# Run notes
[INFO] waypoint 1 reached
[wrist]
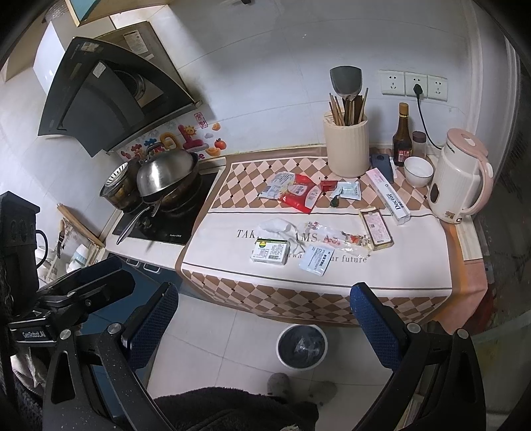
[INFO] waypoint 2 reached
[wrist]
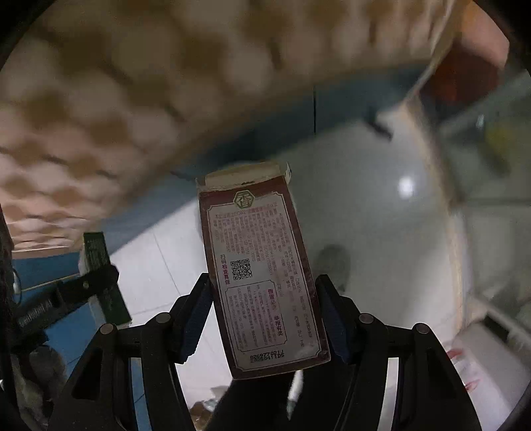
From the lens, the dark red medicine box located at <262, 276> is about 12.1 cm away.
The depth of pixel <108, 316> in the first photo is 93.4 cm.
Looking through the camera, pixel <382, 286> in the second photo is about 66.5 cm away.
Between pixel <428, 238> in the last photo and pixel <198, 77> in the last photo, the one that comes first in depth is pixel <198, 77> in the last photo.
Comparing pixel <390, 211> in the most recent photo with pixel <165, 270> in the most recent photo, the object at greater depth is pixel <165, 270> in the most recent photo.
